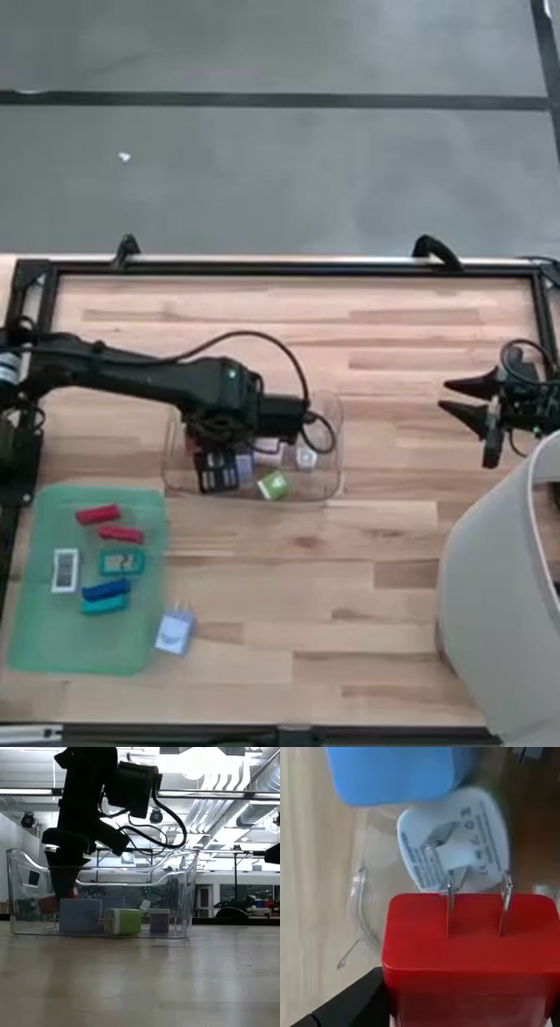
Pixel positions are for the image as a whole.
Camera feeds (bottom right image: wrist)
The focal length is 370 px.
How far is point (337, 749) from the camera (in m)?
0.085
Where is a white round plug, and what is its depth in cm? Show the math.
Position in the image: (454, 831)
Endpoints: (406, 865), (505, 827)
Apparent span = √((505 − 406)² + (865 − 827)²) = 106 px
Real span ≈ 3.1 cm
Depth = focal length × real span / apparent span = 370 × 3.1 / 106 = 10.8 cm
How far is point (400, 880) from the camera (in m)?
0.164
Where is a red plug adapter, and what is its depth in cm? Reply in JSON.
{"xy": [476, 993], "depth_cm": 9.2}
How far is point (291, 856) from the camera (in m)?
0.175
